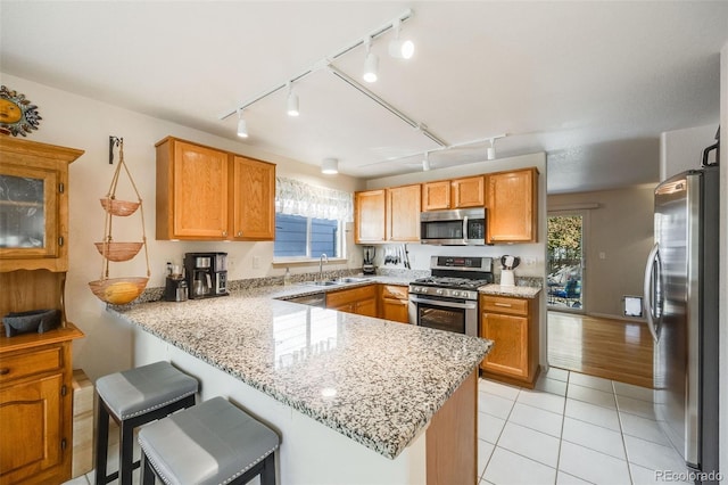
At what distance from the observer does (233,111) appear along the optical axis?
2.30 metres

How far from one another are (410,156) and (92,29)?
274cm

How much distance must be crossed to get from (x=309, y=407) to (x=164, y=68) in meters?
2.03

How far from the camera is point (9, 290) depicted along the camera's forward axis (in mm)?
1817

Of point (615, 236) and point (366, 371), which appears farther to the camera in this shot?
point (615, 236)

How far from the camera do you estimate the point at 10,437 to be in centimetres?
157

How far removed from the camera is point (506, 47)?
62.1 inches

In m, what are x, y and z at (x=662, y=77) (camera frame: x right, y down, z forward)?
(1.83, -1.01, 1.86)

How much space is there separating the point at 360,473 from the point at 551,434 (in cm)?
202

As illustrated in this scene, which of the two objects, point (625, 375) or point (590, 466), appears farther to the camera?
point (625, 375)

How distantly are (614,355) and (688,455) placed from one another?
225 centimetres

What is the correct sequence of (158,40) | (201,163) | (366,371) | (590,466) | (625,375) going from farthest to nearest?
1. (625,375)
2. (201,163)
3. (590,466)
4. (158,40)
5. (366,371)

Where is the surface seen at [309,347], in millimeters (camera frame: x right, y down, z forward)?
(-239, 465, 1343)

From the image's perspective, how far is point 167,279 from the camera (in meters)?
2.46

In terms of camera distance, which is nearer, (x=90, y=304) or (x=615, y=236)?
(x=90, y=304)

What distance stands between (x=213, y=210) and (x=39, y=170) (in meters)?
1.01

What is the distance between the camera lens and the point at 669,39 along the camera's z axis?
1.52m

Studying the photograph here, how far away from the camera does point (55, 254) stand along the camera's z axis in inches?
70.2

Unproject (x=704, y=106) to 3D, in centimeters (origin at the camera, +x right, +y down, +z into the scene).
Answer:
(247, -98, 220)

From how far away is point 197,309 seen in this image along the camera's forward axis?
2156 millimetres

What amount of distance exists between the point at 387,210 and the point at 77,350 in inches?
132

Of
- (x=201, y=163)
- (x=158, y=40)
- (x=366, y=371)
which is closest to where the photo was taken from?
(x=366, y=371)

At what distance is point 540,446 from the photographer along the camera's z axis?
2098 mm
